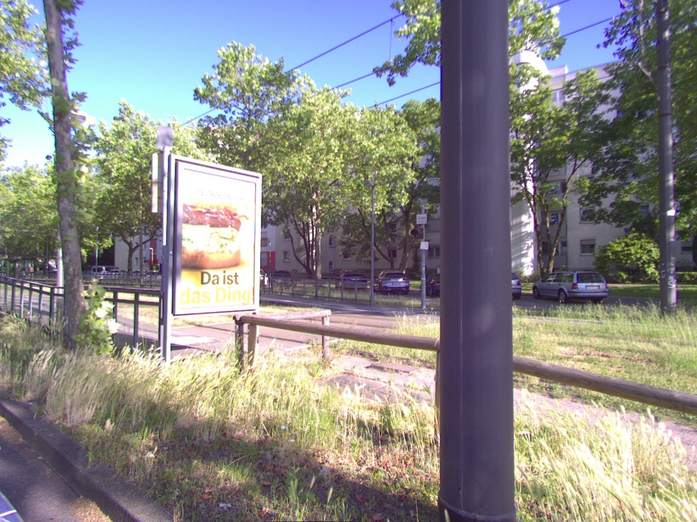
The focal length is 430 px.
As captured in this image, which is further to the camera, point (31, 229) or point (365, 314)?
point (31, 229)

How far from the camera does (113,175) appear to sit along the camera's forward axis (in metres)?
27.5

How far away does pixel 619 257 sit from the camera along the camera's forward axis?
33.9 metres

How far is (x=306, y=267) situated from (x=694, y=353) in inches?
1784

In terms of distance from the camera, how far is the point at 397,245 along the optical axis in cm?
4927

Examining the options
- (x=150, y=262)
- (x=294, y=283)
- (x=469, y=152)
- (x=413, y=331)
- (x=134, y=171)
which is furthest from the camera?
(x=150, y=262)

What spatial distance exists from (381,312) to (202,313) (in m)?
9.54

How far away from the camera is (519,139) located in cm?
202

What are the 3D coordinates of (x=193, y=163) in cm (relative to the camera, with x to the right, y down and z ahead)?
(-198, -122, 542)

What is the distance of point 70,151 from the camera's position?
5195mm

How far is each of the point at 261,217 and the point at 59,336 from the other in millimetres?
4080

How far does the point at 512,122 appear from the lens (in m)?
2.00

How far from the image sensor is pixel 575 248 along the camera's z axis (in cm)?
3996

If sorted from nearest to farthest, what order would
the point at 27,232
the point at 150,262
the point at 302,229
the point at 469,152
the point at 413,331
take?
the point at 469,152 → the point at 413,331 → the point at 302,229 → the point at 27,232 → the point at 150,262

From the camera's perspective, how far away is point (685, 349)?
6.66 m

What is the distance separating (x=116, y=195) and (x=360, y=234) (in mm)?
21167

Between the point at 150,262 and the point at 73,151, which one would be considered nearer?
the point at 73,151

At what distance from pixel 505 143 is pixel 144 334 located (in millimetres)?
8677

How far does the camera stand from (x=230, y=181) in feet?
19.0

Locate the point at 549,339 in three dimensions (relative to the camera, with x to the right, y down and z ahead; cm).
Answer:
(363, 140, 822)

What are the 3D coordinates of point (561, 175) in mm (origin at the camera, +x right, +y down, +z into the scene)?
(19179, -7540, 40892)

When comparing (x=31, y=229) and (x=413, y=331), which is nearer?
(x=413, y=331)

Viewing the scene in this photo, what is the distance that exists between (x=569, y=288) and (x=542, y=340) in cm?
1340
